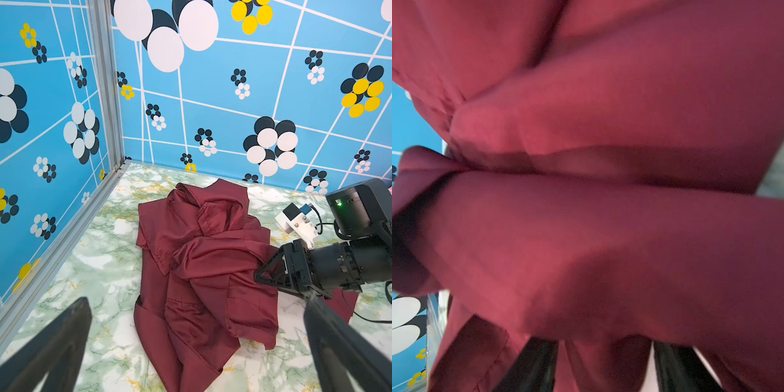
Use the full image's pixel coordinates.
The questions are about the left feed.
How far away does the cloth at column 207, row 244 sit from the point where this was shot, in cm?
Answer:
Maybe 38.5 cm.
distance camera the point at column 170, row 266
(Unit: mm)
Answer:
It's about 409 mm away.
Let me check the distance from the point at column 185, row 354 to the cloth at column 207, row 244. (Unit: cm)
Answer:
It's about 15.0 cm.
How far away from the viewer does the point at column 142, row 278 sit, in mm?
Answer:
The depth is 397 mm.
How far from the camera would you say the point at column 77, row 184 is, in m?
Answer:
0.535 m, roughly.
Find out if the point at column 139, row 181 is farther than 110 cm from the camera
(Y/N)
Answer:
N
